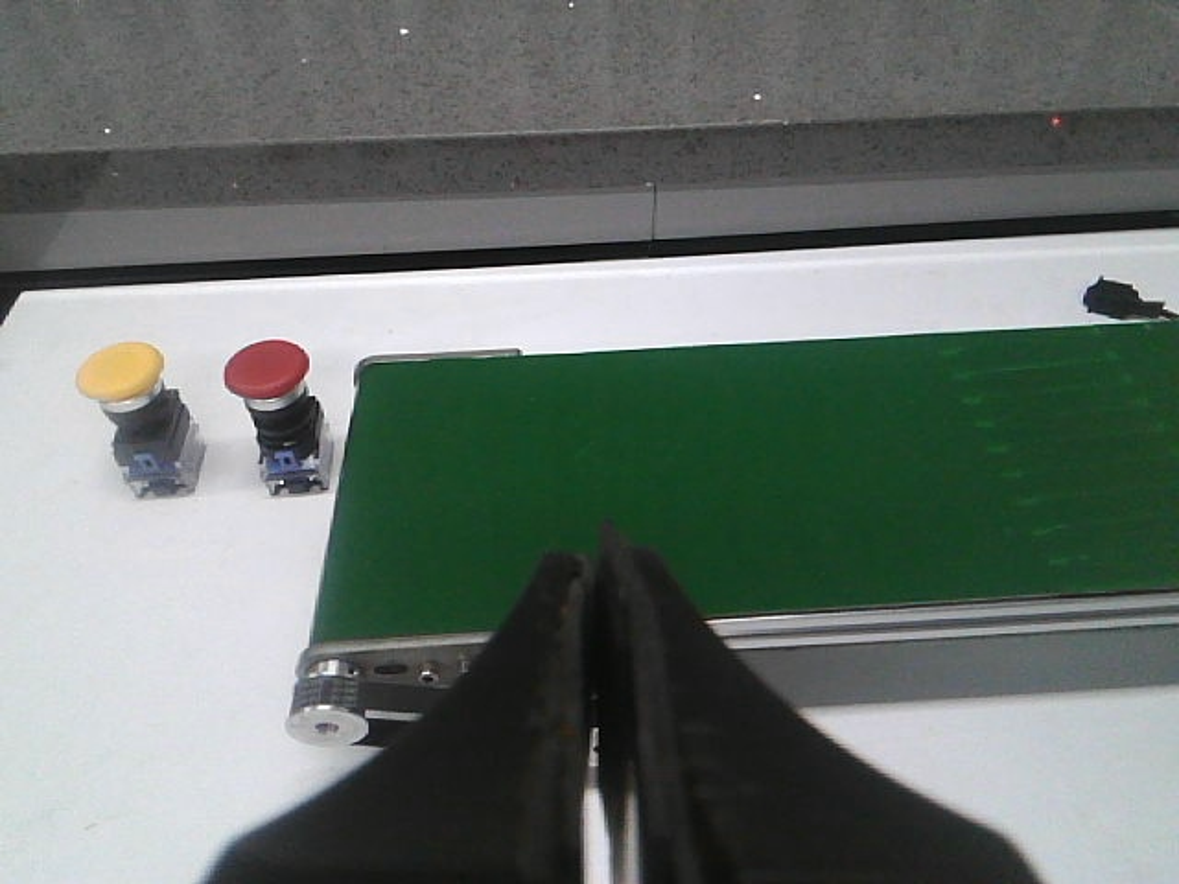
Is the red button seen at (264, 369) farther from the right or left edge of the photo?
Right
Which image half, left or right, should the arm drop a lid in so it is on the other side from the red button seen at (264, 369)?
Right
